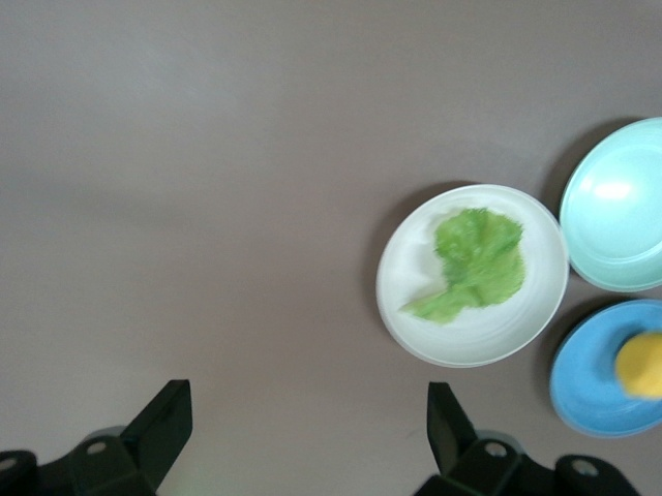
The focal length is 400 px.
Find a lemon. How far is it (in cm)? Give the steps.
Pixel: (640, 365)
Edges: (638, 335), (638, 397)
Span in pixels = 397 - 335 = 62 px
True span ≈ 7.5 cm
Depth = focal length * true span / span in pixels = 400 * 7.5 / 62 = 48.4 cm
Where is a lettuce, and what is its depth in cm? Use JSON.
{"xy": [470, 259], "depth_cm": 47.2}
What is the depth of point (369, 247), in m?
0.479
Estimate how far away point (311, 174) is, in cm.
45.2
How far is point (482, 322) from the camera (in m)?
0.503
